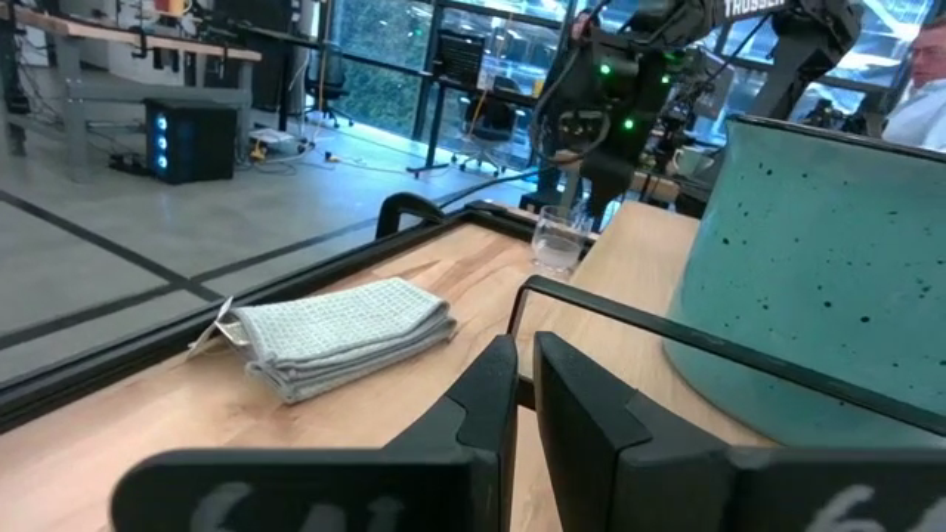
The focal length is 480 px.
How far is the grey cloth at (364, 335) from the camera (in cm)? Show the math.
Real size: about 17.7 cm
Opposite edges: (247, 359), (451, 319)
Apparent size = sqrt((451 - 247)^2 + (359 - 319)^2) = 208 px
Depth = focal length * real size / apparent size = 480 * 17.7 / 208 = 40.8 cm
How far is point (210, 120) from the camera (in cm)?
309.4
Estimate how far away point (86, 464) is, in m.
0.261
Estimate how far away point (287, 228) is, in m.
2.840
